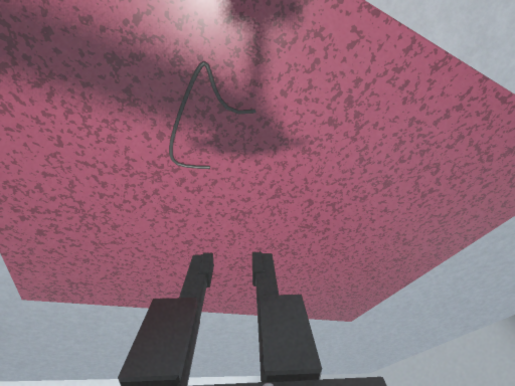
Prompt: If the hand keeps moving straight where it points, how far until the fingertips are level with the spot at pixel 8,107? A rough figure will do. Reply in plain English.
Response: Depth-wise, along the approach, the spot at pixel 8,107 lies in front of the fingers by 20 cm.

Prompt: Sideways and up-down adjustment to point the claw at the spot at pixel 8,107? A rough figure will do. Reply in plain English.
Response: The gripper is lined up with the spot at pixel 8,107 once it moves 29 cm left and 9 cm up.

Prompt: To center the gripper on the spot at pixel 72,151, go left or right? Reply in plain English.
Response: Horizontally, the spot at pixel 72,151 is offset from the gripper to the left.

Prompt: Does the spot at pixel 247,134 lie on the left-hand or right-hand side of the gripper? Reply in plain English.
Response: To grasp the spot at pixel 247,134, the jaws have to slide right.

Prompt: how far is the spot at pixel 247,134 in front of gripper along the direction its pointing
A rough figure will do. Reply in plain English.
Response: Counting only the direction the gripper points, the spot at pixel 247,134 is ahead of the jaw tips by 23 cm.

Prompt: Point the gripper at the spot at pixel 72,151: going by the camera picture, up or down? Reply in plain English.
Response: Judging by the wrist camera, the tool tip reaches alignment with the spot at pixel 72,151 by moving up.

